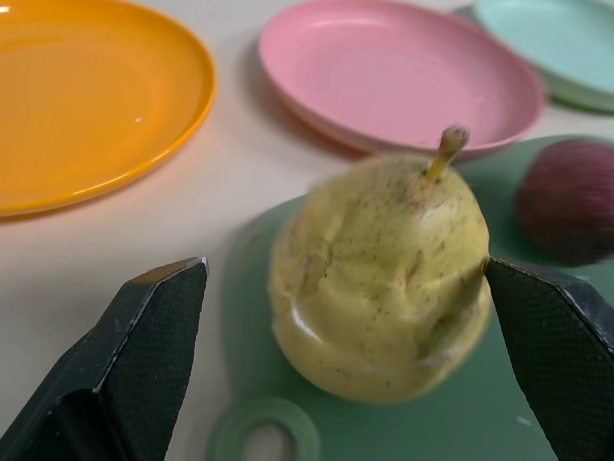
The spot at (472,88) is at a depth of 294 mm.
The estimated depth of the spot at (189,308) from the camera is 87 mm.
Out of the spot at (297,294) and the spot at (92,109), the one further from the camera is the spot at (92,109).
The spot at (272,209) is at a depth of 197 mm.
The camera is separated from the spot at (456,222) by 97 mm.
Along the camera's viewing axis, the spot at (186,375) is 83 mm out.
